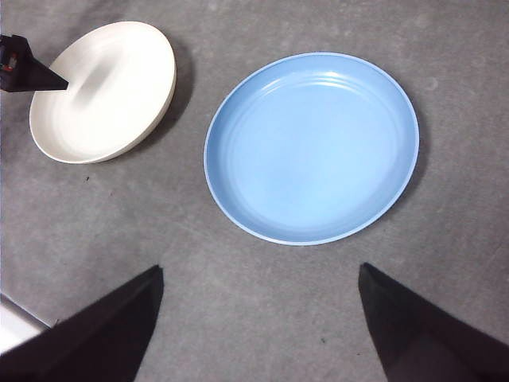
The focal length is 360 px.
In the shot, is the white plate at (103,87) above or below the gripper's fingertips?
Above.
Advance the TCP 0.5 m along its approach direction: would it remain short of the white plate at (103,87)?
No.
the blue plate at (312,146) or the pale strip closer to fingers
The blue plate.
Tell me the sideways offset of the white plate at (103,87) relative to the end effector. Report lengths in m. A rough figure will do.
Left: 0.20 m.
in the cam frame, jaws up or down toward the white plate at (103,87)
Up.
